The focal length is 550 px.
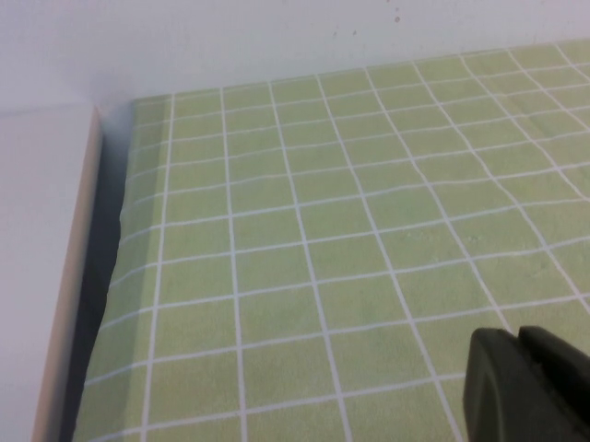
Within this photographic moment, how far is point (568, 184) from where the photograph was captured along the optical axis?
0.413 m

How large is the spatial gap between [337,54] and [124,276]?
338 mm

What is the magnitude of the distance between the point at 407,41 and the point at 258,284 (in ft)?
1.162

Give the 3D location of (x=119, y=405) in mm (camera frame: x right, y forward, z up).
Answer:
(-90, 293, -92)

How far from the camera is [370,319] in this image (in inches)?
12.83

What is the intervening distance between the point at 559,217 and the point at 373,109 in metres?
0.205

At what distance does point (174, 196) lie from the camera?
0.436m

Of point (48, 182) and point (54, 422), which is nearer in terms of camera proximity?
point (54, 422)

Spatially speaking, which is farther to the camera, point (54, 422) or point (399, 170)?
point (399, 170)

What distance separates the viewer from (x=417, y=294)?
339 millimetres

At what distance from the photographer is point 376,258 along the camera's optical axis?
1.200 ft

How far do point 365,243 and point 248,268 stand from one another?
8.1 cm

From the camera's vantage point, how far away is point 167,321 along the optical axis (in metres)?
0.336

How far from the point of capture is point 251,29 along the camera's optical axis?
0.548 meters

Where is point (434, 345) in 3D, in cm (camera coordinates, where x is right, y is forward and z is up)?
(7.9, 30.8, -6.4)

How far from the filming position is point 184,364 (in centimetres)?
31.0

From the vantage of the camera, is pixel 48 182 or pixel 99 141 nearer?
pixel 48 182

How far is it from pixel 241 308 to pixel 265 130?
0.719ft

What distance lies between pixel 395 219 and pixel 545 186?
0.383 ft

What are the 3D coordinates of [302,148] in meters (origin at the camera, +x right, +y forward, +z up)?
(0.010, 0.479, 0.070)

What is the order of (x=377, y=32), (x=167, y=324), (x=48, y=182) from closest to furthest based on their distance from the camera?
(x=167, y=324) < (x=48, y=182) < (x=377, y=32)

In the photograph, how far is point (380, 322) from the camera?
0.324 metres

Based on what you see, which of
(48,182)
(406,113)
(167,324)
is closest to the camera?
(167,324)
